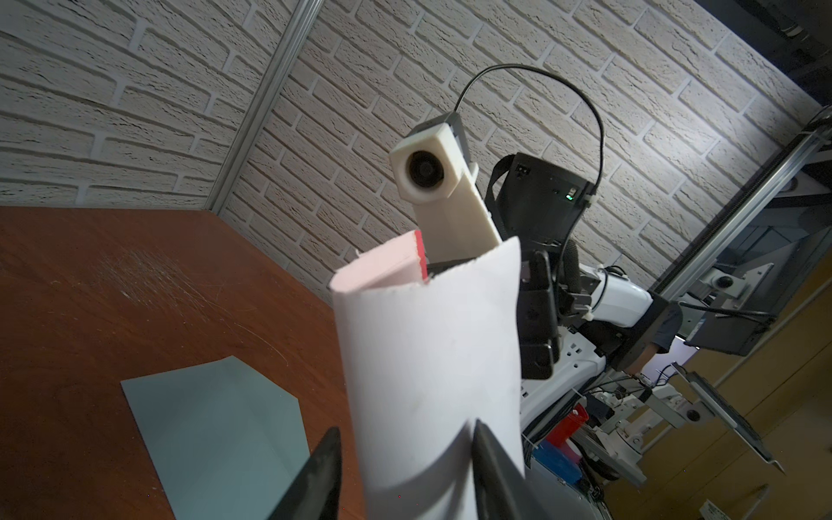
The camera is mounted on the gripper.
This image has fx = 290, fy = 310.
> Is the light blue-grey envelope less than 0.7m away from the gripper tips or not?
yes
